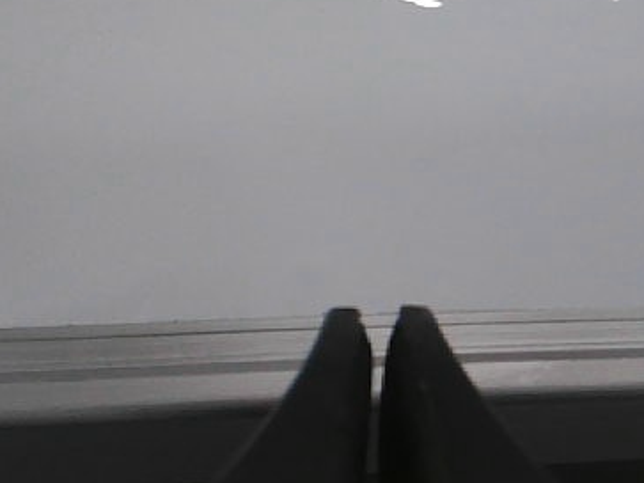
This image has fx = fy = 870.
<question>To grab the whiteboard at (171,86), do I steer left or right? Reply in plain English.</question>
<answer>Left, as far as I can tell.</answer>
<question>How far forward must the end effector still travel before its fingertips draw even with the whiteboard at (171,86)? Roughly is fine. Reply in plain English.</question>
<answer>0.09 metres forward.</answer>
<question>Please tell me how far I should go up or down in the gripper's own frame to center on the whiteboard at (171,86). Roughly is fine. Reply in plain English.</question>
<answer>Moving 0.01 metres up aligns it.</answer>
